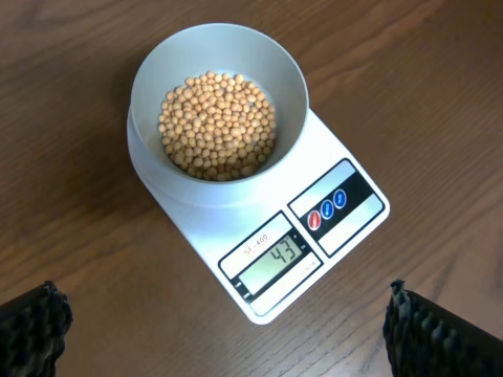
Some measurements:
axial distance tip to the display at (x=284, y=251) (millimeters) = 151
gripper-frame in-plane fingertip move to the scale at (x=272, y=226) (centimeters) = 3.5 to the right, then 7.5 down
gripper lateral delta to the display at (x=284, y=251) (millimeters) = 44 to the right
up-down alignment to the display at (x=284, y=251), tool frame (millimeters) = 92 down
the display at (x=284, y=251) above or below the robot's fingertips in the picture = above
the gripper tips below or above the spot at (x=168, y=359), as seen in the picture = above
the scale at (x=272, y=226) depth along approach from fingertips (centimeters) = 16.2
